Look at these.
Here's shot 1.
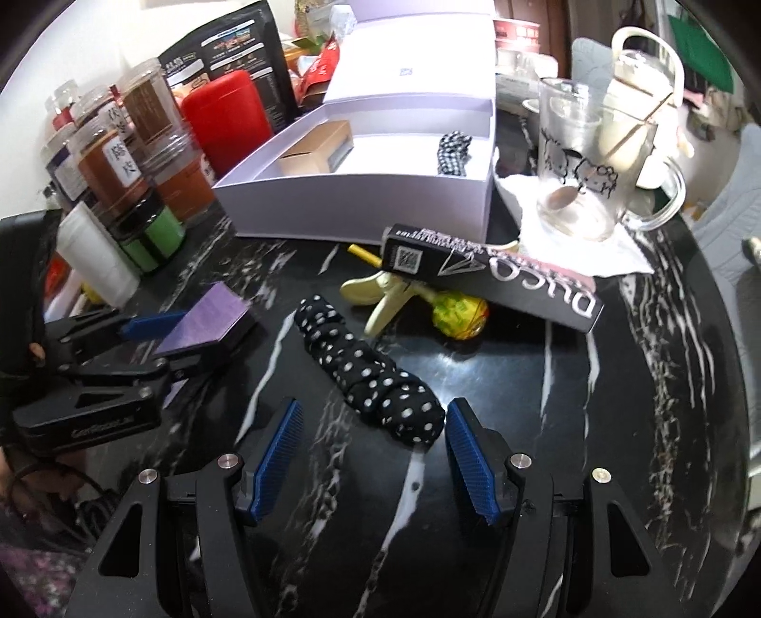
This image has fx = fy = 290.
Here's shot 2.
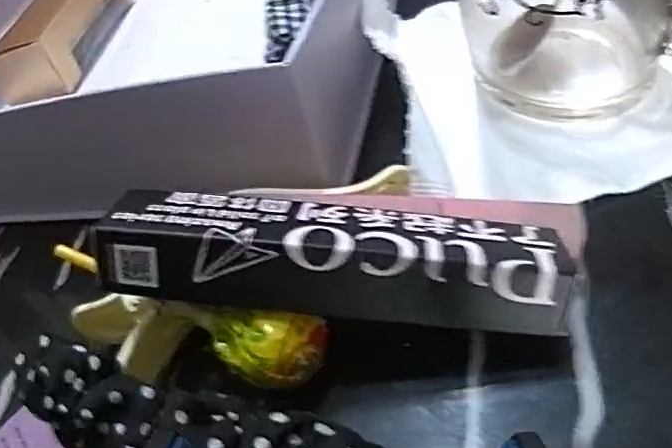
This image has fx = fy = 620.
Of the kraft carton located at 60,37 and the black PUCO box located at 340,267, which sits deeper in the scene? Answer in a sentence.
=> The kraft carton sits farther back.
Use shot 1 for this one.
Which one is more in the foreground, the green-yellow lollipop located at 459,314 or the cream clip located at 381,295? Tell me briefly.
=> The green-yellow lollipop, it seems.
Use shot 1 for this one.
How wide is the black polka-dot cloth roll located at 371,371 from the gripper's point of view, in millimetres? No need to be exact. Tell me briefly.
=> 31 millimetres wide.
